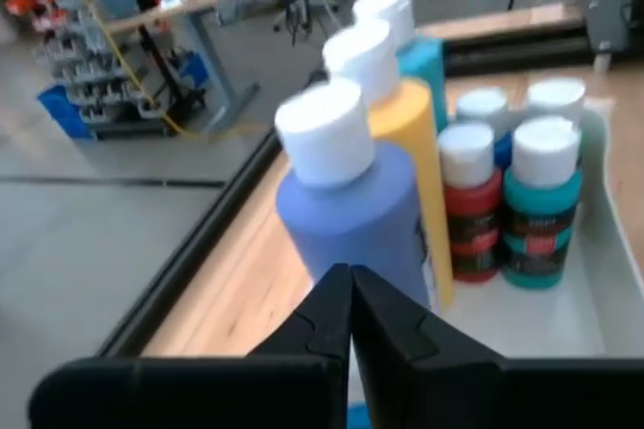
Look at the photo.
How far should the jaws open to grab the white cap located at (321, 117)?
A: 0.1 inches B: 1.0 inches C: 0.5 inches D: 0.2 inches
B
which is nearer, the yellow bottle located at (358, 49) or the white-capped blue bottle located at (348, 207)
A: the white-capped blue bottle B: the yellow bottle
A
